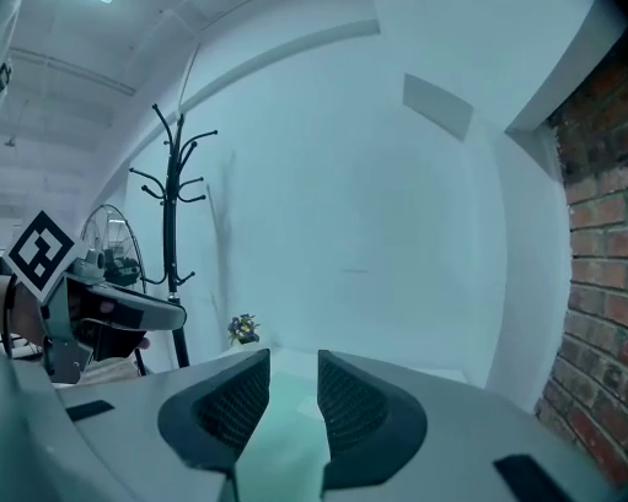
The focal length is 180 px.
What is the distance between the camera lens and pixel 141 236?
3.609ft

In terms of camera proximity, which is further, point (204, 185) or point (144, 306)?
point (204, 185)

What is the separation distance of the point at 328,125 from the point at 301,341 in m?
0.807

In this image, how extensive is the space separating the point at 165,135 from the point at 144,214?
642 millimetres

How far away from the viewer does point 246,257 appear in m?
0.727

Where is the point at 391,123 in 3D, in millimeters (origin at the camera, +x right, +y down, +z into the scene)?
(270, -436, 554)

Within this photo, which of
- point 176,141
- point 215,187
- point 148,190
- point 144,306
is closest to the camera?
point 144,306

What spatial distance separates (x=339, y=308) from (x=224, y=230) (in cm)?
59.5

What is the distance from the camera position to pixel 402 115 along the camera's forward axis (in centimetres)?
54.1

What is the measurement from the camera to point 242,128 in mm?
765

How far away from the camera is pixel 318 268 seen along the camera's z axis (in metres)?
0.624

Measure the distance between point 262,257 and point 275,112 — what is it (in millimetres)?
639

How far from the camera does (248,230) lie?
2.384 feet

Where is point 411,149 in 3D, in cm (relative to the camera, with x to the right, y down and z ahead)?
(31.6, -32.9, 53.4)

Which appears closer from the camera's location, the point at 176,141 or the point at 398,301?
the point at 398,301

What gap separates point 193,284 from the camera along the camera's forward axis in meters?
0.845

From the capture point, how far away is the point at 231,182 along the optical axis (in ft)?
2.528

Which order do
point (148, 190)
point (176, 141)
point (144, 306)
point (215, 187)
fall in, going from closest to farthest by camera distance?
1. point (144, 306)
2. point (148, 190)
3. point (176, 141)
4. point (215, 187)

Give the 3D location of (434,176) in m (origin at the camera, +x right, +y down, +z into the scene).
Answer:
(0.373, -0.232, 0.510)

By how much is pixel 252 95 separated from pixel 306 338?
1153 mm

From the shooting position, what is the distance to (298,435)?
0.245 m

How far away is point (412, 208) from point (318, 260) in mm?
339

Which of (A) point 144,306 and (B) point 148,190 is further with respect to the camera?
(B) point 148,190
